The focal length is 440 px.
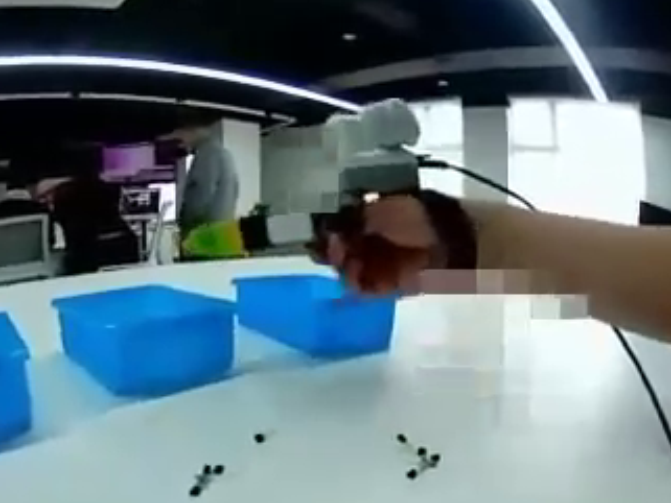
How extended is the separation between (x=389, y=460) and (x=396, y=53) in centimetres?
438.1

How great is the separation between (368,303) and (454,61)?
4.32 meters

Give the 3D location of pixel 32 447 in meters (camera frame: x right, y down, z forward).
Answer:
(-0.172, 0.105, 0.188)

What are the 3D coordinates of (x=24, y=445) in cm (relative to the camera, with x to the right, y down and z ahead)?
(-17.9, 10.5, 18.9)

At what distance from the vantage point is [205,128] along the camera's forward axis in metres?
5.34

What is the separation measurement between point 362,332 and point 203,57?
4160 mm

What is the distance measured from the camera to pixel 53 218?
225.3 centimetres

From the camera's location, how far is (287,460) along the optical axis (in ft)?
0.69

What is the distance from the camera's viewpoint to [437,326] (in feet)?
1.86

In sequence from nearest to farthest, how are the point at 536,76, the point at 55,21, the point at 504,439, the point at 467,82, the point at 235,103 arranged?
1. the point at 504,439
2. the point at 55,21
3. the point at 536,76
4. the point at 467,82
5. the point at 235,103

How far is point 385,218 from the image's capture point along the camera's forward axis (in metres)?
0.31

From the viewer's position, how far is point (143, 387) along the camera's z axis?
28.5cm

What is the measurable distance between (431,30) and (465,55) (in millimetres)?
634

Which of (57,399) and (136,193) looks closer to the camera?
(57,399)

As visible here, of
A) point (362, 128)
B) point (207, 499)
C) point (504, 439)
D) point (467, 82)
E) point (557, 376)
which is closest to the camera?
point (207, 499)

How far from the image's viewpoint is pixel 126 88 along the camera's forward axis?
4.42 meters

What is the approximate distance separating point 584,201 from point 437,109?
6.331ft

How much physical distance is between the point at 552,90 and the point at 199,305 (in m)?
4.88

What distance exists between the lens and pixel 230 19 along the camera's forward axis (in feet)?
10.41

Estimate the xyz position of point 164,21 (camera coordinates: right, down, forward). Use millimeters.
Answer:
(-1191, -1930, 3006)

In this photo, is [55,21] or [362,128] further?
[55,21]

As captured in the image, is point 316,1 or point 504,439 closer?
point 504,439

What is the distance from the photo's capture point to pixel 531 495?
7.49 inches
